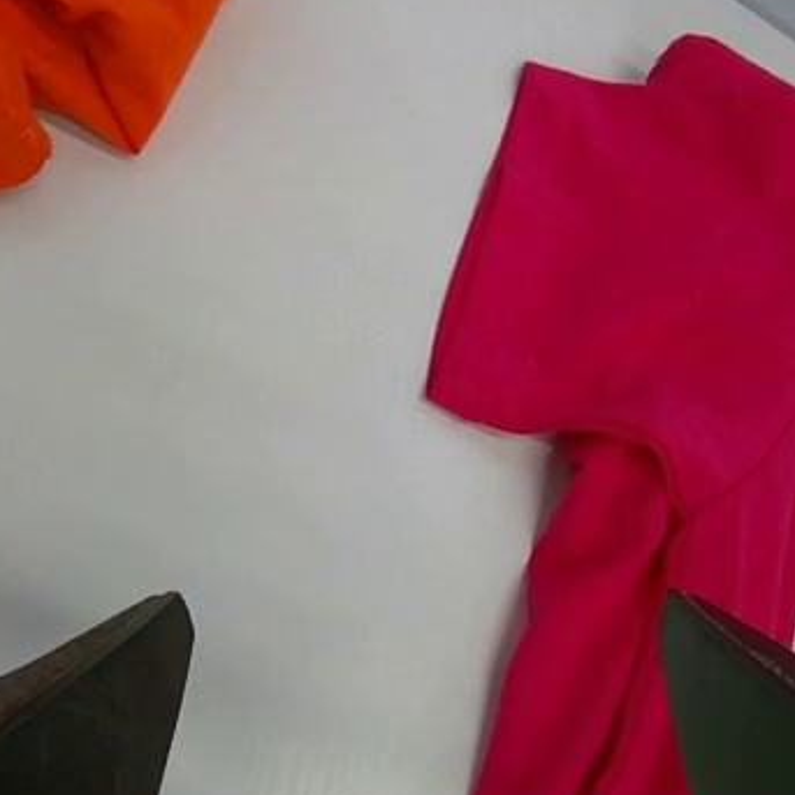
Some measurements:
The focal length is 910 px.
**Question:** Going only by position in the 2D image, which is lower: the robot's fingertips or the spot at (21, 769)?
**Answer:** The spot at (21, 769) is lower in the 2D image.

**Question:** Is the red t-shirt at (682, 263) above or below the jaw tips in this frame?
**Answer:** The red t-shirt at (682, 263) appears above the jaw tips in the frame.

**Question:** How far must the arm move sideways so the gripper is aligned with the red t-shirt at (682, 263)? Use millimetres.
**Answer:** Just about 102 mm right.

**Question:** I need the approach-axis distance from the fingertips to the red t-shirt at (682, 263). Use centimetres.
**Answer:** Approximately 22.5 cm.

